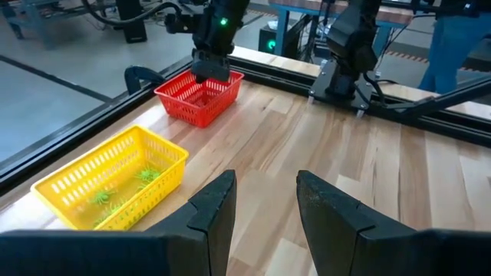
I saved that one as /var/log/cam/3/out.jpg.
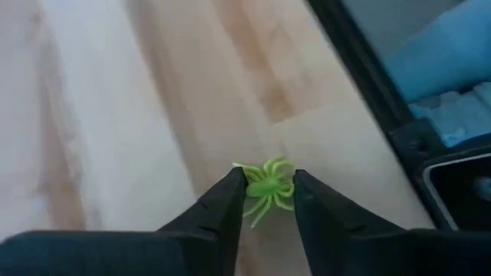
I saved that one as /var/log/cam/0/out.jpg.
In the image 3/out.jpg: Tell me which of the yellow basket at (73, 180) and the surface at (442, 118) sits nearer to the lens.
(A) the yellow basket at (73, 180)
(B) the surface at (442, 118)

A

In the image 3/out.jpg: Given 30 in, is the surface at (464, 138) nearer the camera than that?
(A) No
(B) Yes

B

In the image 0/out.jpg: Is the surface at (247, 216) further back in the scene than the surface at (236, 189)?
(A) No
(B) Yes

B

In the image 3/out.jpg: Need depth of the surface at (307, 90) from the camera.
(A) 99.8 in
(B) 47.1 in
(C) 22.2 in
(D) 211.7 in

C

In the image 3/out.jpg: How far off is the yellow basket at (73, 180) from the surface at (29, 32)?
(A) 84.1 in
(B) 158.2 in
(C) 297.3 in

B

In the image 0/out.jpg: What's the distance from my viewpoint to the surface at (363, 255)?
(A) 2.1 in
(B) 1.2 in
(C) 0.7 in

A

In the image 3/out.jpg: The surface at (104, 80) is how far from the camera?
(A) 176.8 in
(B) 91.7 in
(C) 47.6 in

B

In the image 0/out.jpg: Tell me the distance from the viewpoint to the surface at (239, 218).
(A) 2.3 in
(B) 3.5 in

B

